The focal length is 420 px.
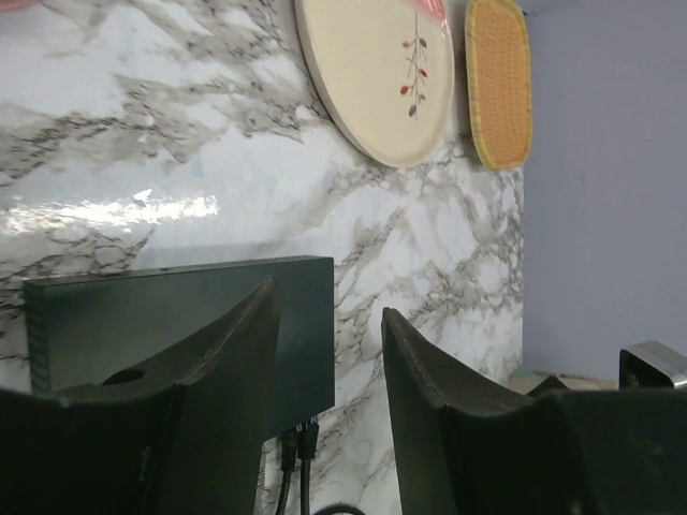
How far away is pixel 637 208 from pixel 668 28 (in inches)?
9.19

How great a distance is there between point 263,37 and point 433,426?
0.250m

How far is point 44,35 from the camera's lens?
0.165 m

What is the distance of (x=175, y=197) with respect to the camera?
211 millimetres

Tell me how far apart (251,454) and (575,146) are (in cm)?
67.8

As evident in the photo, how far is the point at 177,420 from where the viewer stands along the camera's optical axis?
2.53 inches

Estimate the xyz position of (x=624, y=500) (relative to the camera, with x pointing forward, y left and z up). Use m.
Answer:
(0.031, -0.021, -0.018)

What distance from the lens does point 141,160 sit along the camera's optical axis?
19.7 centimetres

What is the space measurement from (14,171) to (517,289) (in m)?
0.627

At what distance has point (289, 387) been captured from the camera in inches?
9.59

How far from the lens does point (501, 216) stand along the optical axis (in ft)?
1.884

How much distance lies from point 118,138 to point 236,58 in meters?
0.086

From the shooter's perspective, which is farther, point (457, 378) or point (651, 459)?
point (457, 378)

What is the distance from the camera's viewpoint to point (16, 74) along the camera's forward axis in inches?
6.26

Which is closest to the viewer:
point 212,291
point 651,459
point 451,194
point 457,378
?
point 651,459

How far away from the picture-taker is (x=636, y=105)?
0.575 m

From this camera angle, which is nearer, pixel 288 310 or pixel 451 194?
pixel 288 310

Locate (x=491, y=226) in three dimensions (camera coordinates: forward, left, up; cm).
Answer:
(54.8, -18.9, 4.7)

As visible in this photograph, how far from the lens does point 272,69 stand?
0.255m

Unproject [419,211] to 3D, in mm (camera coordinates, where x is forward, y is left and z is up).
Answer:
(401, -69, 48)

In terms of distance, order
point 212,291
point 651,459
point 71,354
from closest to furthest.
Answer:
point 651,459 < point 71,354 < point 212,291

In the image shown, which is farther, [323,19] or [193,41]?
[323,19]

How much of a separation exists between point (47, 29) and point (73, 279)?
0.100 m
